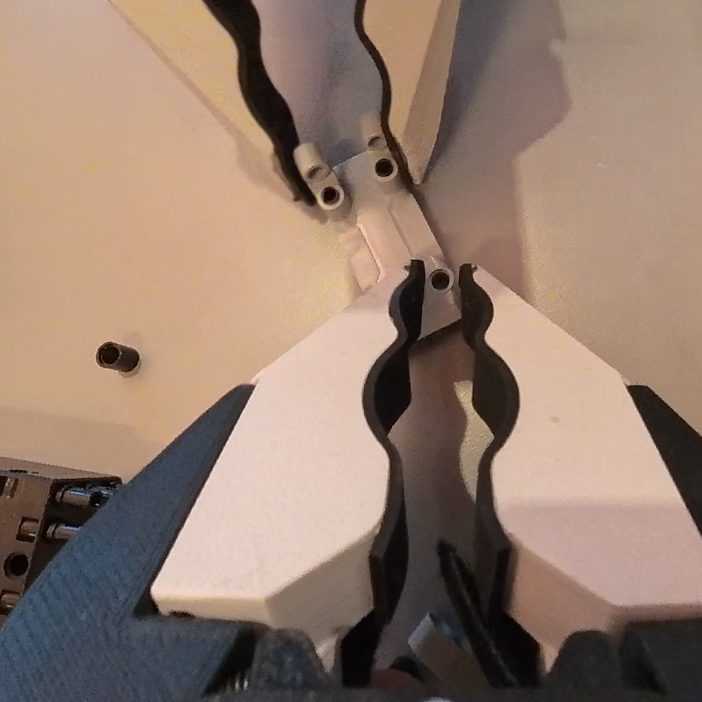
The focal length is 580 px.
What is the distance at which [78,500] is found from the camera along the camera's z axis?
0.497 ft

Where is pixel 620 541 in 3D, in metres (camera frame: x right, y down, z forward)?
(0.033, 0.023, 0.066)

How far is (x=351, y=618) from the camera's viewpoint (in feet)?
0.242

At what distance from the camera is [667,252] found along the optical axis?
143 millimetres

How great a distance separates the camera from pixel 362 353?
0.339ft

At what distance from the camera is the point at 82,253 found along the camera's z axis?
0.628 feet

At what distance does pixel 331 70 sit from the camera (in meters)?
0.180

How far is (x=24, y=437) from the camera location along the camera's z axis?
0.185 meters

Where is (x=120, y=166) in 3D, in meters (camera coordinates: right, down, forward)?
(-0.069, -0.058, 0.194)

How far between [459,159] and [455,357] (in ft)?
0.192

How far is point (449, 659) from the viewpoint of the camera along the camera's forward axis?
13.6cm

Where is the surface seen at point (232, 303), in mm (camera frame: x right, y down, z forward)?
(-32, -14, 175)

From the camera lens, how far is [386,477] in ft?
0.260
